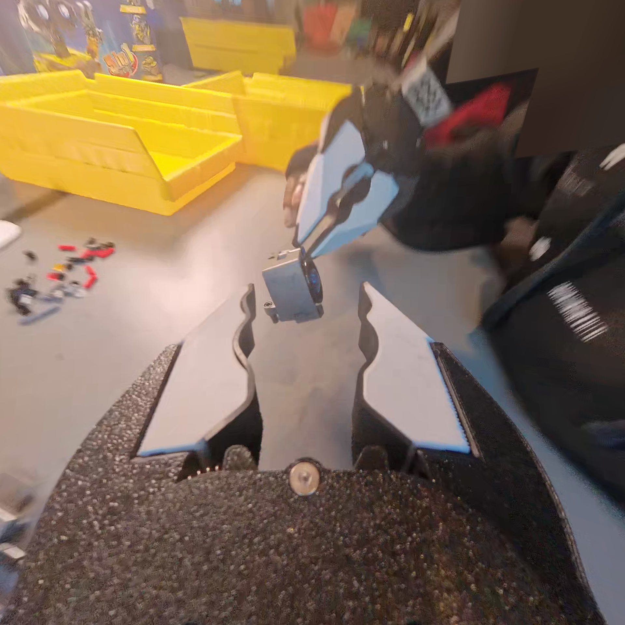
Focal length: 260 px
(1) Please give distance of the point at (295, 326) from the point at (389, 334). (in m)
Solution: 0.152
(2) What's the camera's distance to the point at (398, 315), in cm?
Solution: 10.8
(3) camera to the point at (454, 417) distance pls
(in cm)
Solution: 6.8
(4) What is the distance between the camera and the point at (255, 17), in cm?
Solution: 109.1
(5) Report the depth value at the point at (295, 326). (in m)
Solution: 0.243
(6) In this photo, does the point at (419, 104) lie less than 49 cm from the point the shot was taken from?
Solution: Yes.
